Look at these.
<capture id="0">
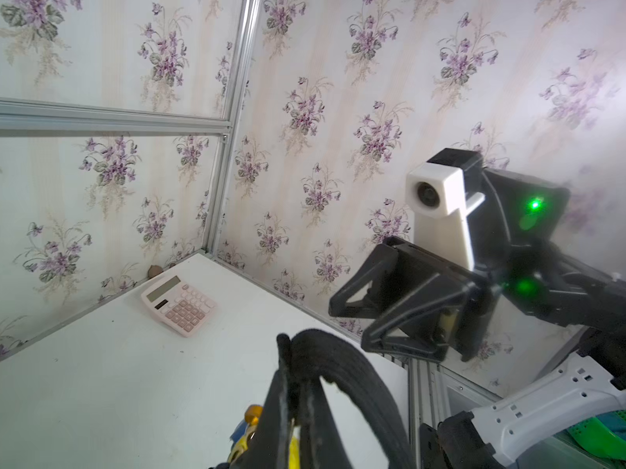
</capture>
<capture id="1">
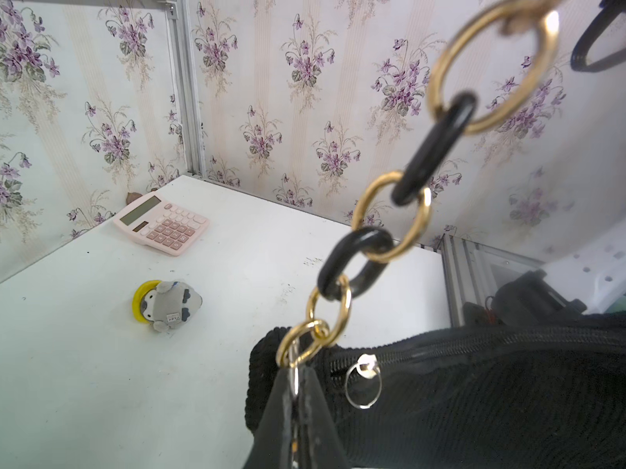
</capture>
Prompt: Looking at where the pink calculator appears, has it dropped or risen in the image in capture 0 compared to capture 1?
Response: Dropped.

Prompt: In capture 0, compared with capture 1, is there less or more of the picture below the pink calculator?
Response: Less.

